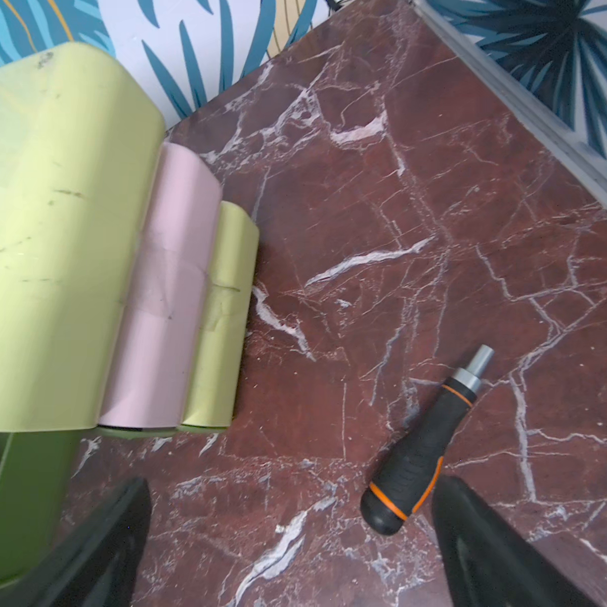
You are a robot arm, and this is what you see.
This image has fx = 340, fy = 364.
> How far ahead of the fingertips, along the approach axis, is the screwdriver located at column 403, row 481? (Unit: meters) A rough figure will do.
The approach-axis offset between the TCP and the screwdriver located at column 403, row 481 is 0.10 meters.
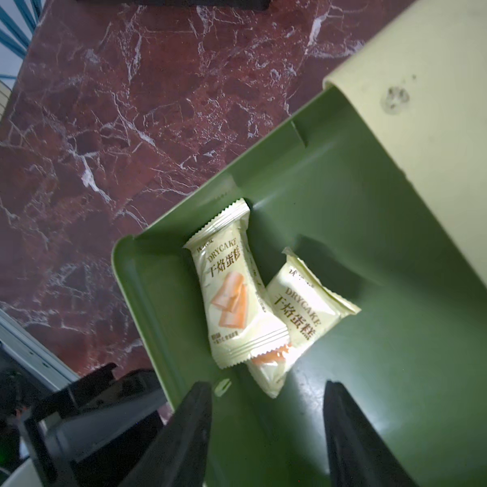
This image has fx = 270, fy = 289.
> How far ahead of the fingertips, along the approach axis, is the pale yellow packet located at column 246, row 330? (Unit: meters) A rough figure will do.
The approach-axis offset between the TCP and the pale yellow packet located at column 246, row 330 is 0.05 meters.
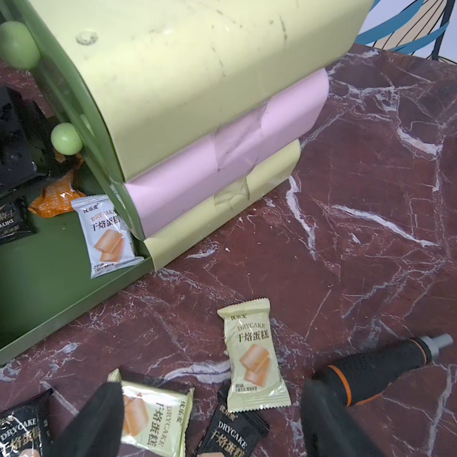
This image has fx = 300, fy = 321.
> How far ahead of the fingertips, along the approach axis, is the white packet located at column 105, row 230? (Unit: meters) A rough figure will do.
The approach-axis offset between the TCP and the white packet located at column 105, row 230 is 0.22 meters.
